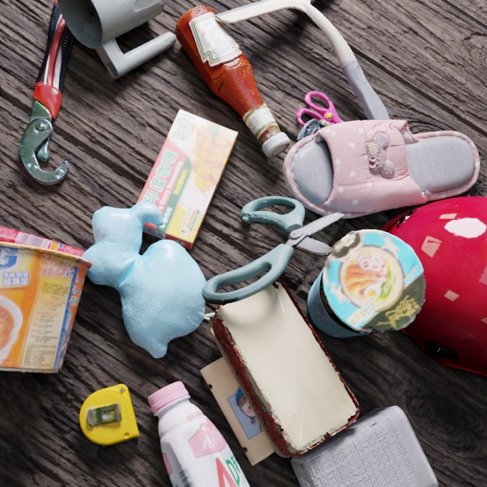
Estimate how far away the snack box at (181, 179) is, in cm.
73.2
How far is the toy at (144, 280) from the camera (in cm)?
67.3
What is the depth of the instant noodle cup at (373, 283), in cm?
67.8
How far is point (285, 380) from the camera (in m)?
0.59
